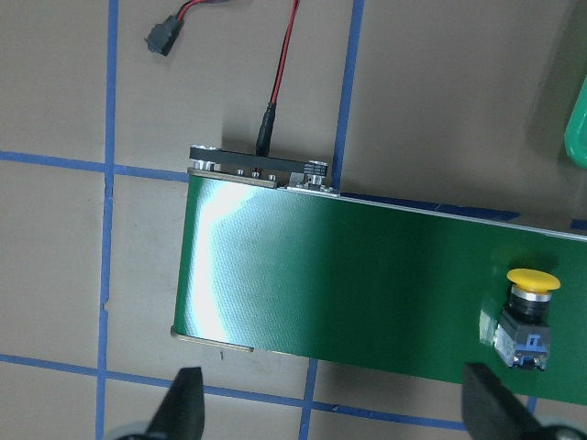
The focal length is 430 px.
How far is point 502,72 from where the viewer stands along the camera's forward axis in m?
0.402

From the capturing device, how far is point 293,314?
15.02 inches

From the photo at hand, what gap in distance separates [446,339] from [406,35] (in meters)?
0.283

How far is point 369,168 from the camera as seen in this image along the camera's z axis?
427mm

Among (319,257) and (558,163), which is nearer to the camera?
(319,257)

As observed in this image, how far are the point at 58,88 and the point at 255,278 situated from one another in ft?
0.941

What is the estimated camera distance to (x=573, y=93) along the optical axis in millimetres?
400

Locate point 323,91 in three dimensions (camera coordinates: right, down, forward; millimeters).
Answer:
(27, -128, 418)

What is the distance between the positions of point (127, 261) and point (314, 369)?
238 mm

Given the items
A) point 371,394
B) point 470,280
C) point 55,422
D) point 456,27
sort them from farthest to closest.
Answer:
point 55,422, point 371,394, point 456,27, point 470,280

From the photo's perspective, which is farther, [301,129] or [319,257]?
[301,129]

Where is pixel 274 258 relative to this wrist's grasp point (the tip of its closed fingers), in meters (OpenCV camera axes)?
(-0.031, -0.025, 0.215)

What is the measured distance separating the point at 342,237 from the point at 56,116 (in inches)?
12.76

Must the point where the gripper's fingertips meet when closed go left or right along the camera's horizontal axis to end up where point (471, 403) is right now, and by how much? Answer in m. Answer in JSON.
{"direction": "right", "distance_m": 0.044}

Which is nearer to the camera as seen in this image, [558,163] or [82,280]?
[558,163]

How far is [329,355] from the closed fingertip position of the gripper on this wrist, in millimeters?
235

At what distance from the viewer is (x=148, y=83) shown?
0.429 meters

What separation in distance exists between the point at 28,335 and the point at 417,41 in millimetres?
530

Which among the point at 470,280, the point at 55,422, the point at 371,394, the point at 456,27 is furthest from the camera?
the point at 55,422

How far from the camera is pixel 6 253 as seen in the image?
0.475 metres

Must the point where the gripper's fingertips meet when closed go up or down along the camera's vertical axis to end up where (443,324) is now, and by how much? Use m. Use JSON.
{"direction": "down", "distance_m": 0.032}

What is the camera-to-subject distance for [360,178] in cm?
43.0

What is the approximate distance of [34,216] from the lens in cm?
46.5

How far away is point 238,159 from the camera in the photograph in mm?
379

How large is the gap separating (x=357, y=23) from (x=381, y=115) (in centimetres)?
8.9

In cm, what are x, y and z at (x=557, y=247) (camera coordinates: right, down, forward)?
(21.7, 2.2, 35.2)

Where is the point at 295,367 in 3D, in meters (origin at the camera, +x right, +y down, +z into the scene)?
(0.000, 0.162, 0.472)
